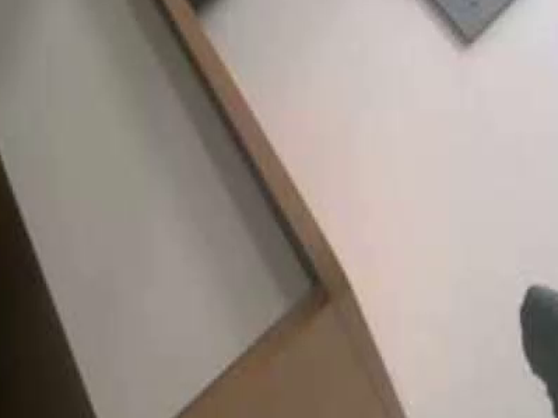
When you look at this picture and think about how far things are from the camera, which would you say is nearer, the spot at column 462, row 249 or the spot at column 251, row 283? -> The spot at column 251, row 283
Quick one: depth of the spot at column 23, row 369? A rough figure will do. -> Roughly 79 cm
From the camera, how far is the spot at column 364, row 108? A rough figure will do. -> Roughly 81 cm
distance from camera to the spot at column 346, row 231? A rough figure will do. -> Roughly 77 cm
